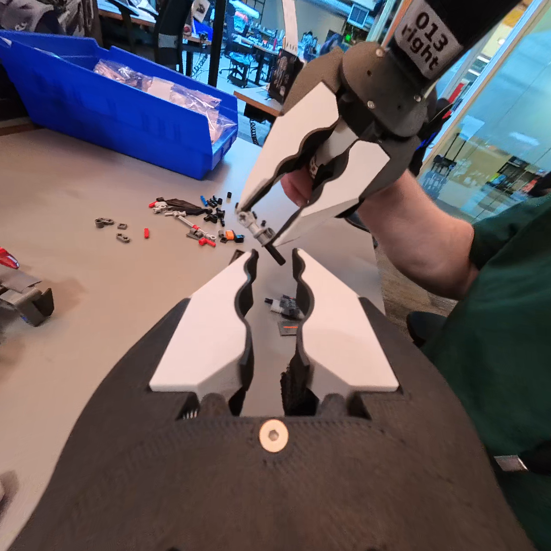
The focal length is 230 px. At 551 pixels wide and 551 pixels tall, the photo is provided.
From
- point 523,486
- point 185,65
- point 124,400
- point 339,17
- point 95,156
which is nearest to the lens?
point 124,400

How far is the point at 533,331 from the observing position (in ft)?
0.657

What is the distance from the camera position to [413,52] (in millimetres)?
154

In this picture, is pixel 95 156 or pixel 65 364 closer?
pixel 65 364

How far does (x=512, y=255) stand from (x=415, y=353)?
0.877 ft

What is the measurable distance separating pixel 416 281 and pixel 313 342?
0.303m

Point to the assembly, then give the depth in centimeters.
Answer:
(256,229), 13.7 centimeters

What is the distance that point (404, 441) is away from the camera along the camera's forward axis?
0.169ft

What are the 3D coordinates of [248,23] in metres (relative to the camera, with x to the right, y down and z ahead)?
(-0.551, -5.110, 4.696)

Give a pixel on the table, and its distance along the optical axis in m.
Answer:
[89,184], 0.307 m

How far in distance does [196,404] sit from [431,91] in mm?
2040

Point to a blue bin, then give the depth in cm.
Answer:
(119, 104), 32.7 cm

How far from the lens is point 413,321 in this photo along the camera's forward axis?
42.2 cm

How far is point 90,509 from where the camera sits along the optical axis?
0.040 metres

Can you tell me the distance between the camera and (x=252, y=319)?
0.801 feet

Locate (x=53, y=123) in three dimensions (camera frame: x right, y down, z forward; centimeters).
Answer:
(-34.3, -23.5, 35.7)

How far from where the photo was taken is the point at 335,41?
479.8cm

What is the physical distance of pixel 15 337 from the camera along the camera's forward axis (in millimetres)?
168

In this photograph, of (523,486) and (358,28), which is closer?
(523,486)

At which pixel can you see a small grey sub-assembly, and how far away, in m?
[283,307], 0.257 m
